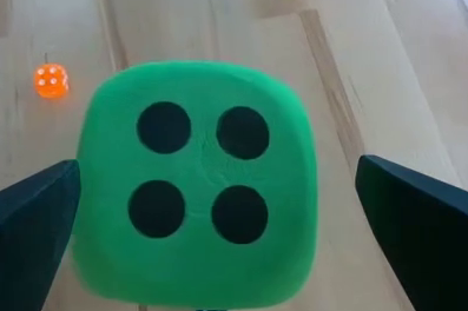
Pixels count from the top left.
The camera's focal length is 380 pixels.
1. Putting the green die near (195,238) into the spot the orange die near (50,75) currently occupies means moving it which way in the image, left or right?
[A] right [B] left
[B]
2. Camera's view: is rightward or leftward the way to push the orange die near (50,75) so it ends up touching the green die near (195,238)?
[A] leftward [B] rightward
[B]
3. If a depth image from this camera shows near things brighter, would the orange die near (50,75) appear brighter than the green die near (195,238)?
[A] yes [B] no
[B]
